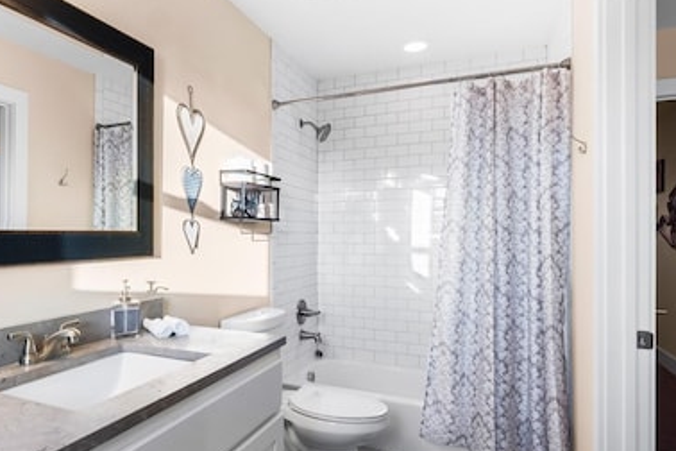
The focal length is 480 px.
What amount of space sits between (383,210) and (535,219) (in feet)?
3.97

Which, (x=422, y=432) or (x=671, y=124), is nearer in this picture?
(x=422, y=432)

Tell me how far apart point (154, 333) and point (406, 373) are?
2190 mm

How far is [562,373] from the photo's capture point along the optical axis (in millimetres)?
2449

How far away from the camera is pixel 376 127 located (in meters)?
3.61

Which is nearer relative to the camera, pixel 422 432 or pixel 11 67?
pixel 11 67

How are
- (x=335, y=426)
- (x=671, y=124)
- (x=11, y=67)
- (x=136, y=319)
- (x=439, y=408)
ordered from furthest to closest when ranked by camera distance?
(x=671, y=124) → (x=439, y=408) → (x=335, y=426) → (x=136, y=319) → (x=11, y=67)

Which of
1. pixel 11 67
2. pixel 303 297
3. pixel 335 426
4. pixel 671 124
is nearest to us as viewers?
pixel 11 67

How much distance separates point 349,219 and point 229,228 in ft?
4.60

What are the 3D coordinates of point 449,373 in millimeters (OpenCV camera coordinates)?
(554, 773, 2638)

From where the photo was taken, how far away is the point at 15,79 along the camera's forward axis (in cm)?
127

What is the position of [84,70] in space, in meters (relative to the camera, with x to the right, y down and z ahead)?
(-0.86, -0.52, 1.51)

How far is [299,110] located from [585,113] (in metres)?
1.86

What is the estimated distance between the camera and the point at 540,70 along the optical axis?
2.52 meters

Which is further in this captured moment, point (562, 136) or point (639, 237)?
point (562, 136)

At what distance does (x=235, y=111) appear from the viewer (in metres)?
2.49

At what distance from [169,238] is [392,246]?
194 cm

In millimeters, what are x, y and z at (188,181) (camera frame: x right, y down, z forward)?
(-673, -194, 2044)

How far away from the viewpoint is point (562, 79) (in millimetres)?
2454

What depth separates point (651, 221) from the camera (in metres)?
1.77

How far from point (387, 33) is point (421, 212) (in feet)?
3.99

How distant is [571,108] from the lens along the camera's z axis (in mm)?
2433

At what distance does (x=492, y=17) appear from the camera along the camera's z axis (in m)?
2.86
